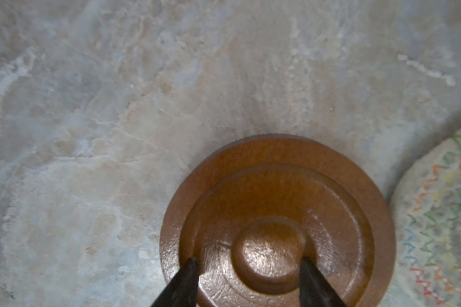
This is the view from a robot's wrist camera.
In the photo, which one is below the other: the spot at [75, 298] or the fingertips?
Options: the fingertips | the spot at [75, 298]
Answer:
the spot at [75, 298]
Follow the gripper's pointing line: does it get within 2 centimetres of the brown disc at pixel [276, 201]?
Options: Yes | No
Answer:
No
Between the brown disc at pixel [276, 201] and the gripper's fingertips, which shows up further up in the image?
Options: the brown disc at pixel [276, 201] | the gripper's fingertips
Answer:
the brown disc at pixel [276, 201]
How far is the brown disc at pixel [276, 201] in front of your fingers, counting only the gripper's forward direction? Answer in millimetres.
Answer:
9 millimetres.
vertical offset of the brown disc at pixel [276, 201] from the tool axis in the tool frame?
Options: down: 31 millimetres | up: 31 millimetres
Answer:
up: 31 millimetres
